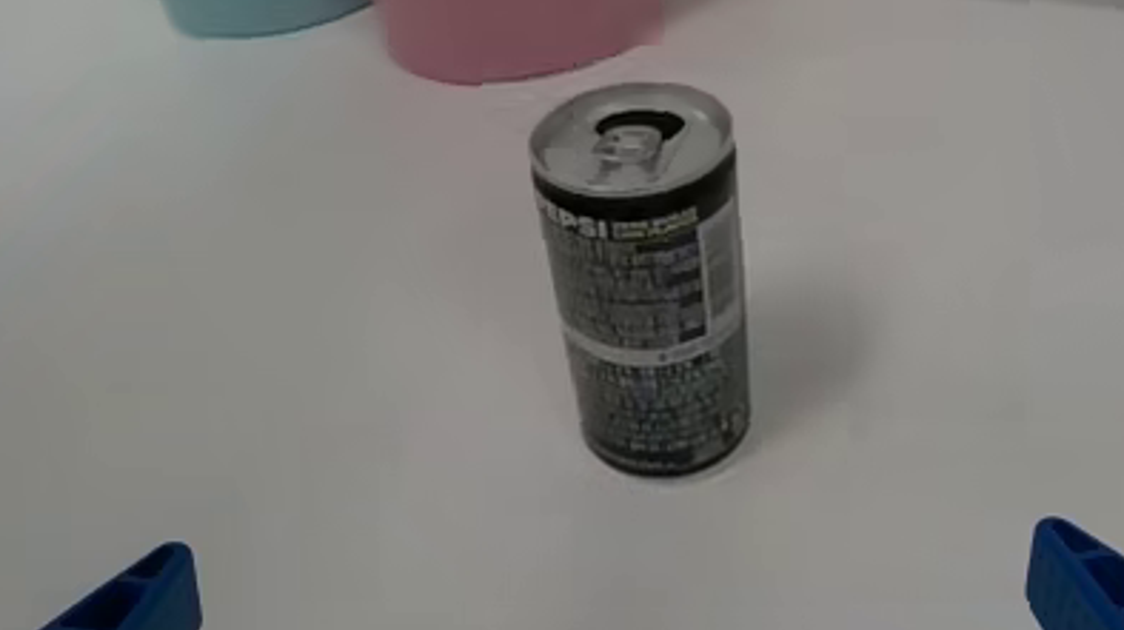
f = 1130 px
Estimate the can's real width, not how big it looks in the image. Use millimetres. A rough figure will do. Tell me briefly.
Something like 50 millimetres.
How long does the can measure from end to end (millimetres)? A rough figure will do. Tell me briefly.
I'd guess 112 millimetres.
